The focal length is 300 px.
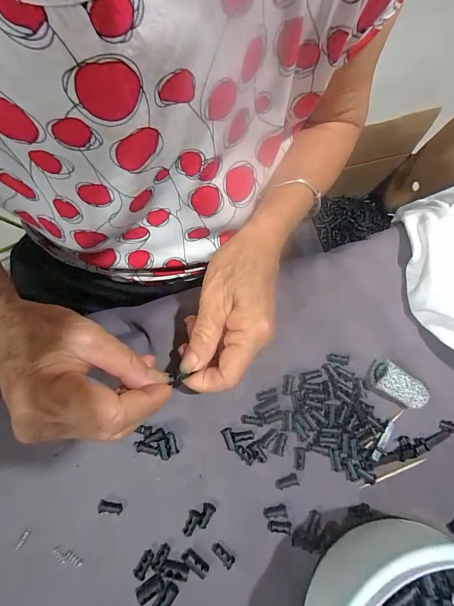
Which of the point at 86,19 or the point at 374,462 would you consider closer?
the point at 86,19

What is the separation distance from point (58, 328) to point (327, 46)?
244 mm

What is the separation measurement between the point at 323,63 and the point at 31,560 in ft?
1.34

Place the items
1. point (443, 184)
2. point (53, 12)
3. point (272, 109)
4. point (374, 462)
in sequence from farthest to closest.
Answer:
point (443, 184), point (374, 462), point (272, 109), point (53, 12)

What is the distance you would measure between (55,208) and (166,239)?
0.10 metres

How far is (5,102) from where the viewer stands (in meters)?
0.16

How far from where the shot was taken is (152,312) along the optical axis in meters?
0.27

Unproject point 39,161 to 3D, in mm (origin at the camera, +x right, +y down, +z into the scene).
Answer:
(-125, -94, 198)

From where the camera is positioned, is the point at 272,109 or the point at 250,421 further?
the point at 250,421

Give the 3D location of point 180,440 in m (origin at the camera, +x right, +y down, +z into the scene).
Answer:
(-0.038, 0.113, 0.243)

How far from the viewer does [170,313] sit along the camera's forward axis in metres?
0.27

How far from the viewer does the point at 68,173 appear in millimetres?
204

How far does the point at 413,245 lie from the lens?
0.28m

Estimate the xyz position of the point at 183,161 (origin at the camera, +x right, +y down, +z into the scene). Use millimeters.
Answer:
(-33, -106, 223)

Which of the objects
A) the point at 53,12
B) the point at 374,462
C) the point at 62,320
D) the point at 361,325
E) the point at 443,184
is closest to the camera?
the point at 53,12

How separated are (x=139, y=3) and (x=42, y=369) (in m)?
0.17

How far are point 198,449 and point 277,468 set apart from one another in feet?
0.21

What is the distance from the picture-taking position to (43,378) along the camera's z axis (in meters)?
0.15

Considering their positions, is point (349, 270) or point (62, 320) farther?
point (349, 270)

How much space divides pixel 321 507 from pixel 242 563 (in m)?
0.07

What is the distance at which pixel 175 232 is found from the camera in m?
0.28

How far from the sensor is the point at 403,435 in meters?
0.25

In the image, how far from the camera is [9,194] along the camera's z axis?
236mm
